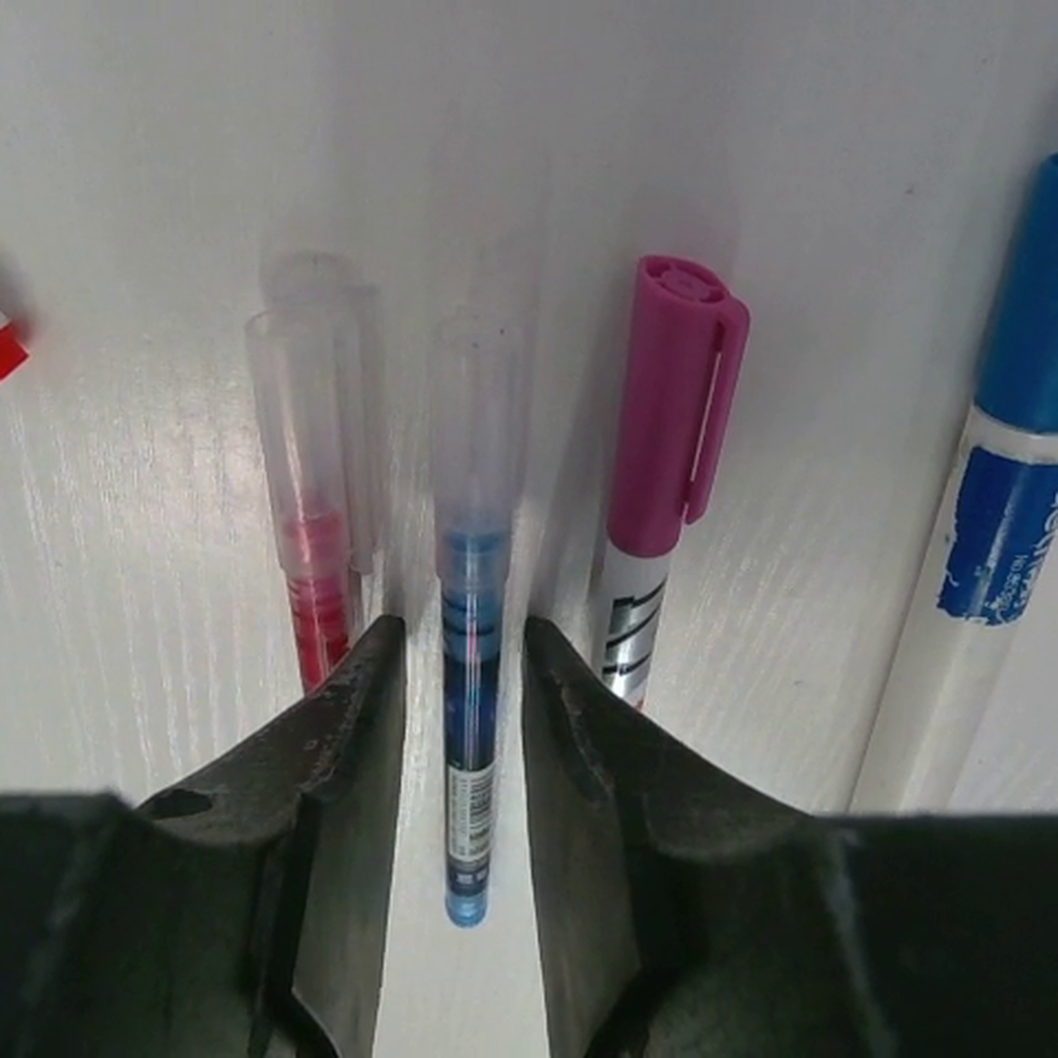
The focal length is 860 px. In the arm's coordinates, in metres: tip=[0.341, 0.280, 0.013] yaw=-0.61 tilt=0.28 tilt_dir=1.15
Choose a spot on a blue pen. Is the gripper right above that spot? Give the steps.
Blue pen: at (468, 583)
Going straight down, the gripper lands at: (463, 626)
Error right in the picture: about 0.002 m
Error up in the picture: about 0.018 m
Picture right, in the arm's axes = (cos(yaw), sin(yaw)) = (cos(-0.61), sin(-0.61)) = (0.820, -0.573)
Picture up, in the arm's axes = (-sin(yaw), cos(yaw)) = (0.573, 0.820)
Move = error right * picture right + error up * picture up = 0.002 * (0.820, -0.573) + 0.018 * (0.573, 0.820) = (0.012, 0.014) m
Target = tip + move = (0.341, 0.280) + (0.012, 0.014) = (0.353, 0.294) m
Length of the move = sqrt(0.012^2 + 0.014^2) = 0.018 m
Lined up (within 0.02 m)? 0.018 < 0.02, so yes
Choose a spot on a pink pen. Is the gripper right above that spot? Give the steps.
Pink pen: at (655, 508)
Going straight down, the gripper lands at: (463, 626)
Error right in the picture: about 0.028 m
Error up in the picture: about 0.033 m
Picture right, in the arm's axes = (cos(yaw), sin(yaw)) = (cos(-0.61), sin(-0.61)) = (0.820, -0.573)
Picture up, in the arm's axes = (-sin(yaw), cos(yaw)) = (0.573, 0.820)
Move = error right * picture right + error up * picture up = 0.028 * (0.820, -0.573) + 0.033 * (0.573, 0.820) = (0.042, 0.011) m
Target = tip + move = (0.341, 0.280) + (0.042, 0.011) = (0.383, 0.291) m
Length of the move = sqrt(0.042^2 + 0.011^2) = 0.043 m
Lined up (within 0.02 m)? 0.043 >= 0.02, so no
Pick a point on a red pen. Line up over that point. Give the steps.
Red pen: at (318, 574)
Going straight down, the gripper lands at: (463, 626)
Error right in the picture: about -0.023 m
Error up in the picture: about 0.015 m
Picture right, in the arm's axes = (cos(yaw), sin(yaw)) = (cos(-0.61), sin(-0.61)) = (0.820, -0.573)
Picture up, in the arm's axes = (-sin(yaw), cos(yaw)) = (0.573, 0.820)
Move = error right * picture right + error up * picture up = -0.023 * (0.820, -0.573) + 0.015 * (0.573, 0.820) = (-0.010, 0.025) m
Target = tip + move = (0.341, 0.280) + (-0.010, 0.025) = (0.331, 0.305) m
Length of the move = sqrt((-0.010)^2 + 0.025^2) = 0.027 m
Lined up already (within 0.02 m)? 0.027 >= 0.02, so no
